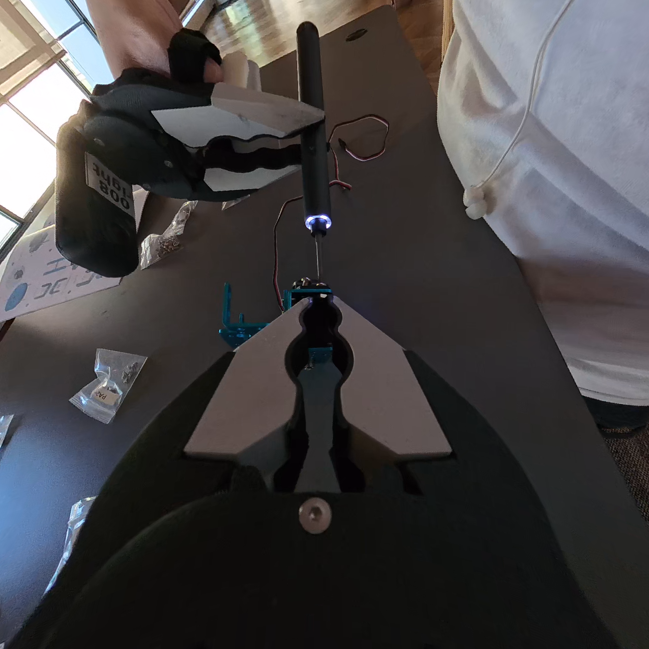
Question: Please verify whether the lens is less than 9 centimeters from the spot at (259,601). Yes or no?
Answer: Yes.

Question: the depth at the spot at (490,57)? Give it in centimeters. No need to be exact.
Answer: About 15 centimeters.

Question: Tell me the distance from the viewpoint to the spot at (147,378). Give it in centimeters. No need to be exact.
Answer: About 24 centimeters.

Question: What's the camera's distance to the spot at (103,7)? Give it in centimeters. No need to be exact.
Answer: About 16 centimeters.

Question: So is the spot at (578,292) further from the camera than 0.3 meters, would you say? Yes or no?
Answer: No.

